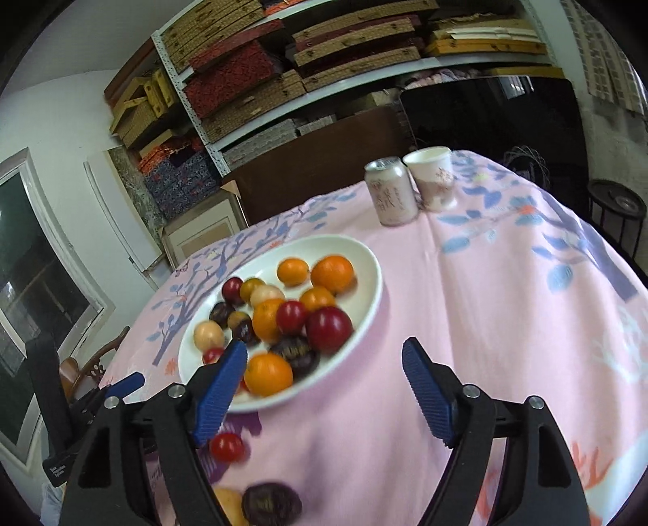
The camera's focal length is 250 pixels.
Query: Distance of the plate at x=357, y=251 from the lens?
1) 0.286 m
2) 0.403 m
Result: 1
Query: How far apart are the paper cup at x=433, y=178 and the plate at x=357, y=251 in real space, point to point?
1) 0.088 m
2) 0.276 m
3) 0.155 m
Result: 3
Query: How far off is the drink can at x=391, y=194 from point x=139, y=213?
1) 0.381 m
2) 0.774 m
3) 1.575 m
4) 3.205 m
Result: 3
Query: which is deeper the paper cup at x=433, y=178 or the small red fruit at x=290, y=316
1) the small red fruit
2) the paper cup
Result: 2
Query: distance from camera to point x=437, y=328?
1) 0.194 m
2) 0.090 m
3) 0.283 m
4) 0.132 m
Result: 1
